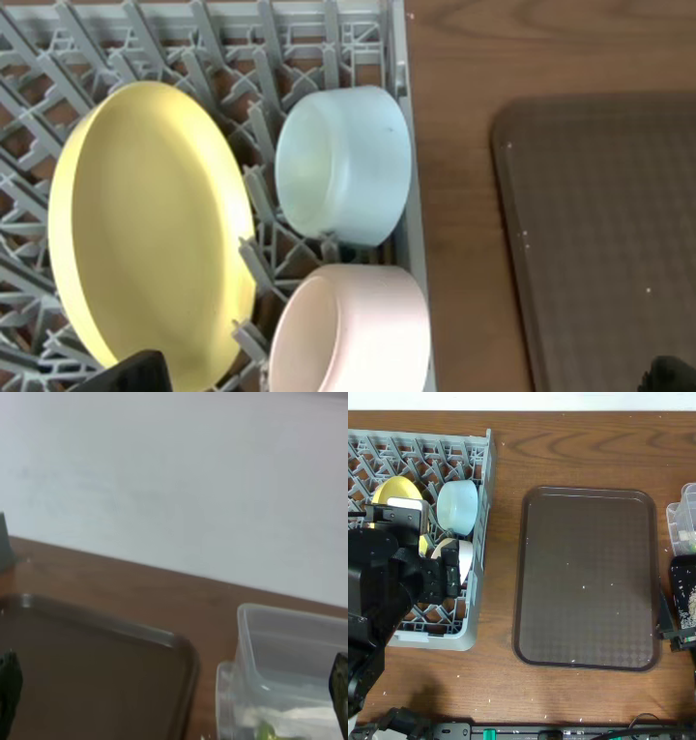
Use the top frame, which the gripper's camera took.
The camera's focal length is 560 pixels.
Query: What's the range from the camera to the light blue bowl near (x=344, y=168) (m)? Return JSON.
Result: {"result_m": 0.355}
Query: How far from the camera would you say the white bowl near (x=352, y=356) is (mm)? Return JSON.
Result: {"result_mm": 296}
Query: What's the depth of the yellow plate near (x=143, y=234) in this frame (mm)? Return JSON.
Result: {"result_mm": 351}
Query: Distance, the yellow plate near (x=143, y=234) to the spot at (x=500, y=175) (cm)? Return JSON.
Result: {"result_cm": 28.5}
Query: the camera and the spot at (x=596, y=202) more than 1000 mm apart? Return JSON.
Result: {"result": false}
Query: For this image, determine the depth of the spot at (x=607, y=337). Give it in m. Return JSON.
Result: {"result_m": 0.411}
